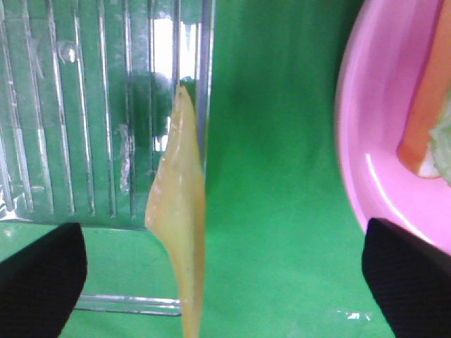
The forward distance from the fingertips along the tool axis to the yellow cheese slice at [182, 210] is 32 millimeters.
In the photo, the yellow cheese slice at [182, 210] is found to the left of the gripper.
